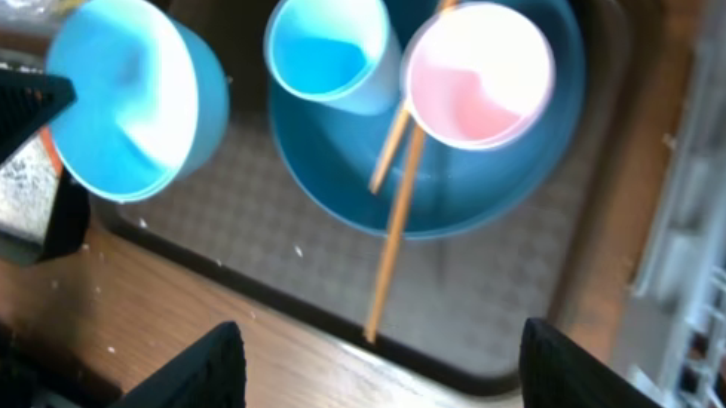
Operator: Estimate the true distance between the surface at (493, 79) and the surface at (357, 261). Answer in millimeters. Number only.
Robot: 171
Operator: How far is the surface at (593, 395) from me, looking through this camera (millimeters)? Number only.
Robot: 66
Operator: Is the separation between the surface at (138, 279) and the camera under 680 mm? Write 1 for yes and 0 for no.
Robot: 1
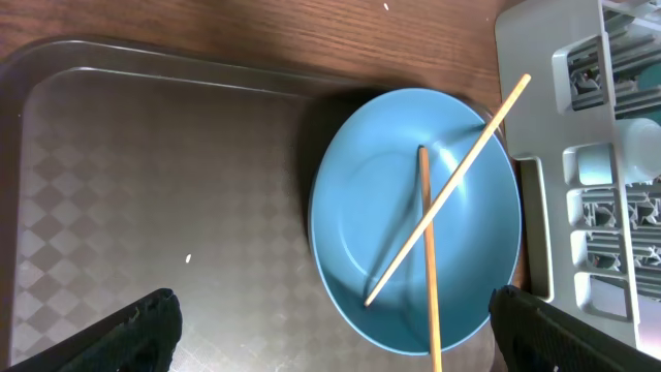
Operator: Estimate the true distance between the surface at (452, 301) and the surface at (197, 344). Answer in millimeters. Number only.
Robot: 206
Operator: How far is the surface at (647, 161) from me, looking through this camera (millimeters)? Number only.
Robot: 298
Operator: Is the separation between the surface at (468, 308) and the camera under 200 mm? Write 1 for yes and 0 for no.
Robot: 0
